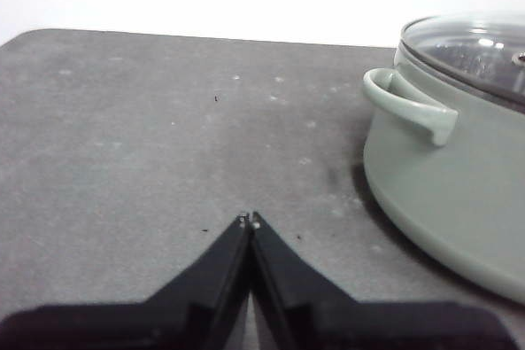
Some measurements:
<question>How much left-right adjustment before the fingers are lined up with the lid seen at column 489, row 50?
A: left by 8.4 inches
B: right by 8.4 inches</question>
<answer>B</answer>
<question>If we only count the gripper's forward direction, how far is the lid seen at column 489, row 50 from the fingertips?
A: 37.6 inches
B: 9.8 inches
C: 19.2 inches</question>
<answer>B</answer>
<question>In the picture from the camera on the wrist, what's the up/down difference between the lid seen at column 489, row 50 and the gripper's direction line?
A: up by 0.9 inches
B: down by 0.9 inches</question>
<answer>A</answer>
